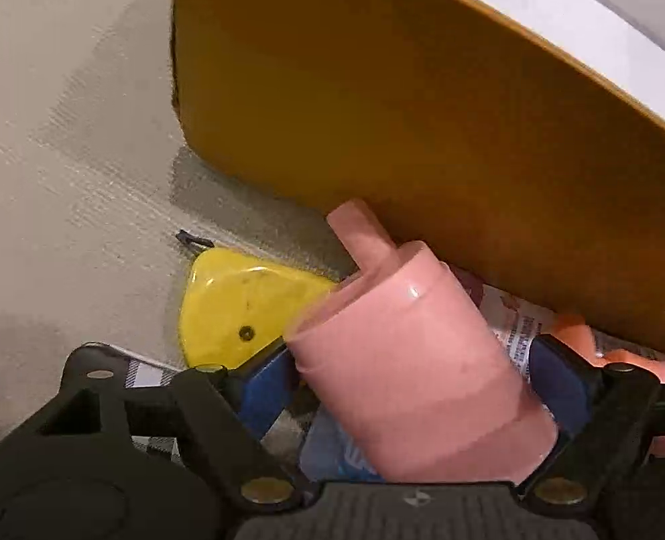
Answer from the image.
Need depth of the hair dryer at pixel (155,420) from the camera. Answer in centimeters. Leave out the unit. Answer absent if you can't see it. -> absent
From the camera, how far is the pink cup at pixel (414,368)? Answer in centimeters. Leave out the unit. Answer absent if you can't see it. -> 12.0
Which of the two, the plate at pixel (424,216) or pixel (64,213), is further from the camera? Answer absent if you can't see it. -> absent
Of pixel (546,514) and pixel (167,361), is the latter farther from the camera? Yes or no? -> Yes
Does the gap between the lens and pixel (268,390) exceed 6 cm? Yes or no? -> Yes
